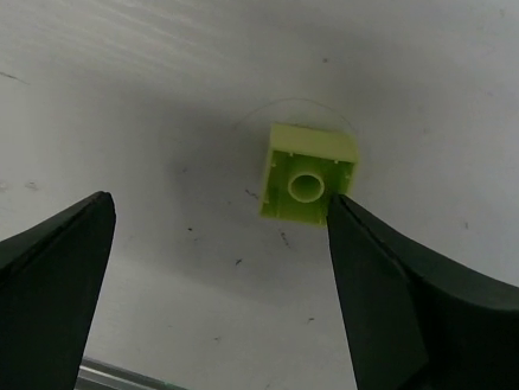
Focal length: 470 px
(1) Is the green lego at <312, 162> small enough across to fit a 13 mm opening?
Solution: No.
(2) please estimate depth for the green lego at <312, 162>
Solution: 165 mm.
